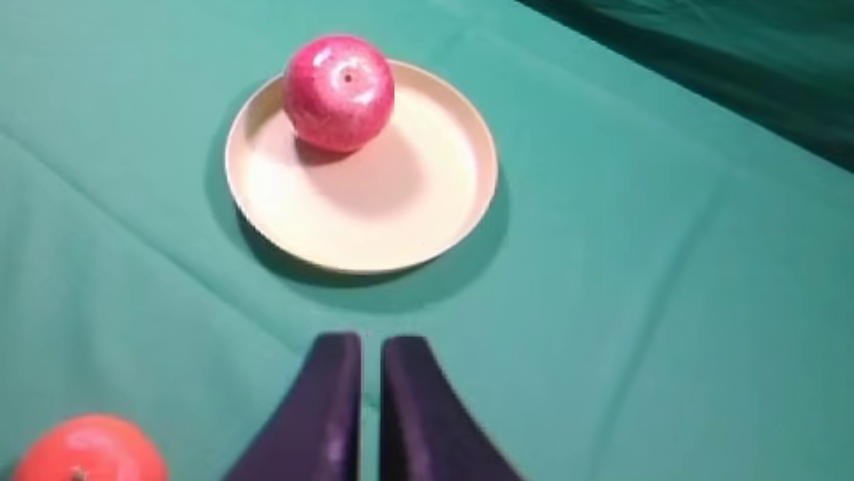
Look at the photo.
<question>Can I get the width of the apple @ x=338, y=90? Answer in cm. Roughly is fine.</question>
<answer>I'd estimate 7cm.</answer>
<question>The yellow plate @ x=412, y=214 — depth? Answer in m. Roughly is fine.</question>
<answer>Around 0.58m.</answer>
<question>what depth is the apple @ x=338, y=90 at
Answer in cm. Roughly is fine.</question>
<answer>Its depth is about 54cm.</answer>
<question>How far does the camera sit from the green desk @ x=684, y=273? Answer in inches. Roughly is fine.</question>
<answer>Approximately 22in.</answer>
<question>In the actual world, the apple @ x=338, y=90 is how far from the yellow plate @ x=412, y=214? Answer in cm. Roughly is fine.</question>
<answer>roughly 10cm</answer>
